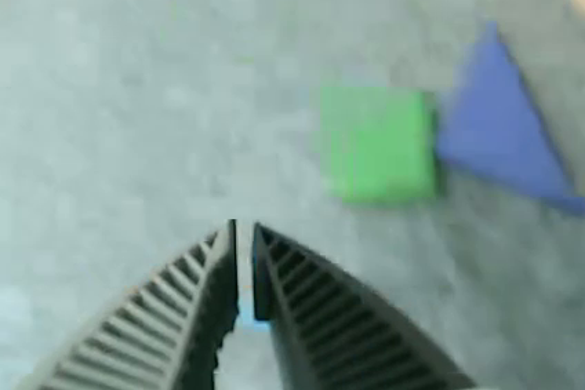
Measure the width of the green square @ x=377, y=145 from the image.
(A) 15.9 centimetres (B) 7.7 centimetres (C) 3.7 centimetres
C
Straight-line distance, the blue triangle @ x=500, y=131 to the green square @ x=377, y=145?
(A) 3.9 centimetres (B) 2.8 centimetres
A
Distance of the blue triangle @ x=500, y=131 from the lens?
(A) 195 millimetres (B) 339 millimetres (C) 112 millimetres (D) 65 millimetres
A
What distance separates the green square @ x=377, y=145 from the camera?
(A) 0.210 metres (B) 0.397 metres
A
